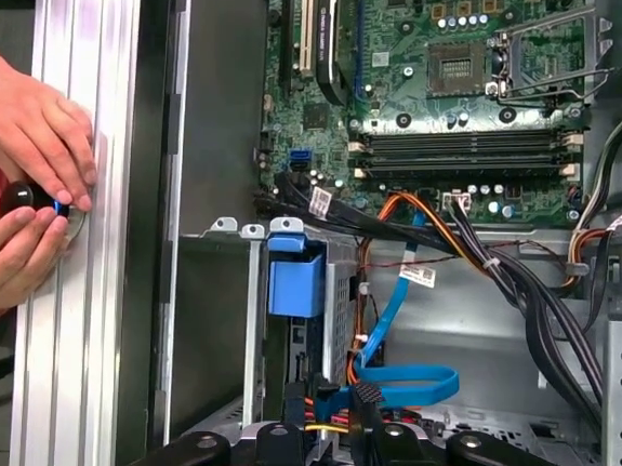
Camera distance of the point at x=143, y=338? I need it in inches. Approx. 8.4 inches.
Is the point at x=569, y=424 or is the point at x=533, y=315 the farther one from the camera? The point at x=569, y=424.
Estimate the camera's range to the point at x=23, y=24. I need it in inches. Approx. 62.1 inches.
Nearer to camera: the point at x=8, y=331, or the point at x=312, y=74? The point at x=312, y=74.
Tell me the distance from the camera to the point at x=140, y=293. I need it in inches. Approx. 8.5 inches.
